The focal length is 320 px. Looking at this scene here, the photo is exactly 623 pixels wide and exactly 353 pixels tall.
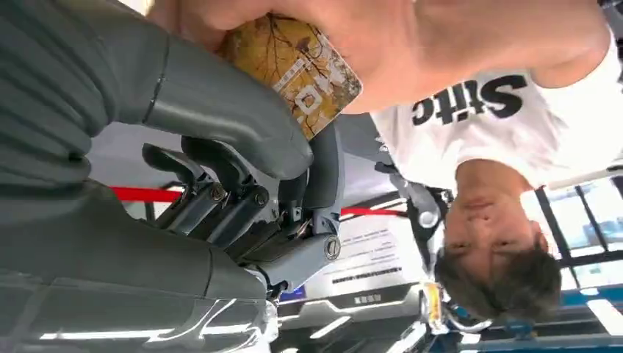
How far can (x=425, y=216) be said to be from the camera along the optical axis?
1617 mm
